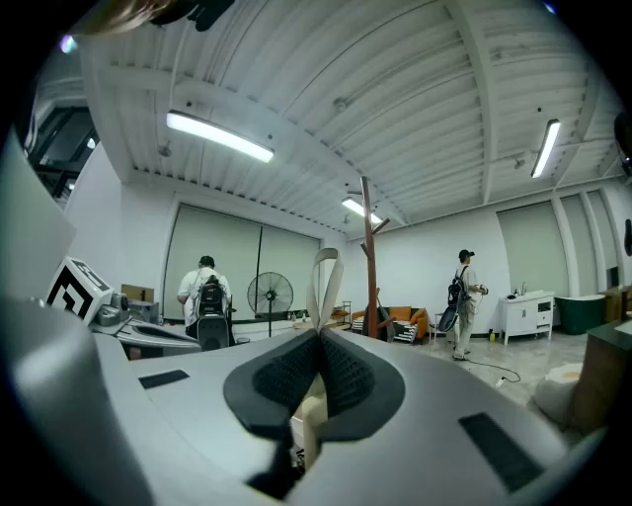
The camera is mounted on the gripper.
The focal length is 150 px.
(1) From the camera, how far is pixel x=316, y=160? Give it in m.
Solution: 2.65 m
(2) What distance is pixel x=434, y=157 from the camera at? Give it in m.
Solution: 2.18 m
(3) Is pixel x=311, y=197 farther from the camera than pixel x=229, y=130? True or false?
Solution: True
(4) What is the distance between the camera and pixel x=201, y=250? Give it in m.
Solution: 3.33 m
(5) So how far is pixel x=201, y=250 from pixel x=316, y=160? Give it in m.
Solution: 3.52 m
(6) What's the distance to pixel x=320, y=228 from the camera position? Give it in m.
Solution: 5.73 m
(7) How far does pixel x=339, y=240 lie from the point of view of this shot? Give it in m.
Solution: 6.36 m
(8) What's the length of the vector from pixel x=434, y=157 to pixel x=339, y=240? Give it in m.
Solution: 4.58 m
